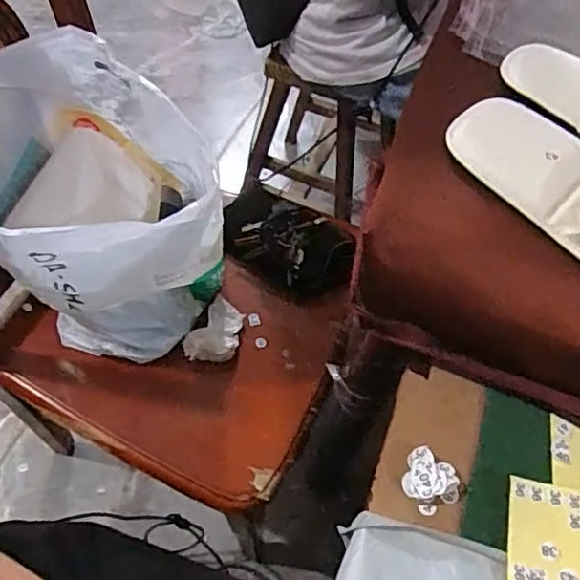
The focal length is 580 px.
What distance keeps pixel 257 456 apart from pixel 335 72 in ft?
1.93

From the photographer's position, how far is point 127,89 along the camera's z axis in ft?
2.12

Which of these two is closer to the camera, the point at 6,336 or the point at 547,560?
the point at 547,560

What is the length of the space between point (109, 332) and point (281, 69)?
56.2cm

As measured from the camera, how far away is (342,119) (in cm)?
96.3

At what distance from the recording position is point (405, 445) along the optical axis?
0.45 meters

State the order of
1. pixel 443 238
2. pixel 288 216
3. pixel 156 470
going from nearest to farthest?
pixel 443 238 → pixel 156 470 → pixel 288 216

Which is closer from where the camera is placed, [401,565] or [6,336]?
[401,565]

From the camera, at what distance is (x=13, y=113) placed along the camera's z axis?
0.68m

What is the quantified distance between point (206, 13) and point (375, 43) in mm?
1167

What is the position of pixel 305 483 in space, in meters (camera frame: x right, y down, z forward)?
(0.028, 0.356, 1.051)

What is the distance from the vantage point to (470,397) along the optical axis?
0.46 metres

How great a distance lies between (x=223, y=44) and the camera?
5.776 ft

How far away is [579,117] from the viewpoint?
472 mm

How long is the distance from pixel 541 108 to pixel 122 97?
437 millimetres

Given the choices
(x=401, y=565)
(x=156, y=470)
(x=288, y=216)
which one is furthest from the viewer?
(x=288, y=216)

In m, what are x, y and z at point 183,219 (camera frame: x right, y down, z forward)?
(-0.097, -0.065, 0.535)

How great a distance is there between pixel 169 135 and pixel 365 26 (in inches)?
16.34

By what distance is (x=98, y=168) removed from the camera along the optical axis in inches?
27.00

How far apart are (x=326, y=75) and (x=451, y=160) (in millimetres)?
528

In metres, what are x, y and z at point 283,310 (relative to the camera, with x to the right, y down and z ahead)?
(-0.008, 0.027, 0.765)

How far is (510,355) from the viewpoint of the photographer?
440 millimetres

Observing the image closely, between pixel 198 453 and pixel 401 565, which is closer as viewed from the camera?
pixel 401 565
